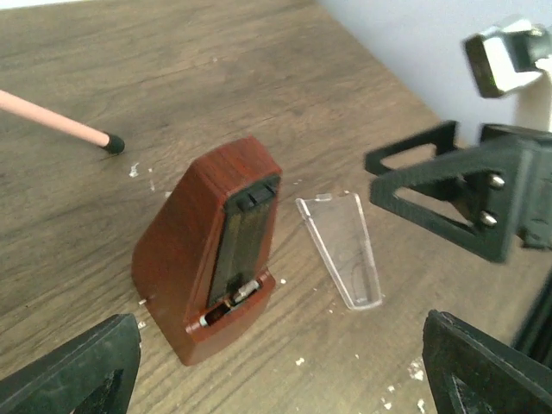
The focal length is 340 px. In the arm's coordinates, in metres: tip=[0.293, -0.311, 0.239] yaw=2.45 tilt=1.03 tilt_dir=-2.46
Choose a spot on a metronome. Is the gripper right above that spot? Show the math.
Metronome: at (203, 280)
Spot straight below the gripper: (197, 392)
Error right in the picture ≈ -0.014 m
Error up in the picture ≈ 0.052 m
Picture right, in the arm's axes = (cos(yaw), sin(yaw)) = (cos(2.45), sin(2.45)) = (-0.770, 0.638)
Picture up, in the arm's axes = (-sin(yaw), cos(yaw)) = (-0.638, -0.770)
Move = error right · picture right + error up · picture up = -0.014 · (-0.770, 0.638) + 0.052 · (-0.638, -0.770) = (-0.022, -0.049) m
Goal = tip + move = (0.293, -0.311) + (-0.022, -0.049) = (0.271, -0.360) m
Length of the move = √((-0.022)² + (-0.049)²) = 0.054 m
Lined up (within 0.02 m)? 0.054 ≥ 0.02, so no
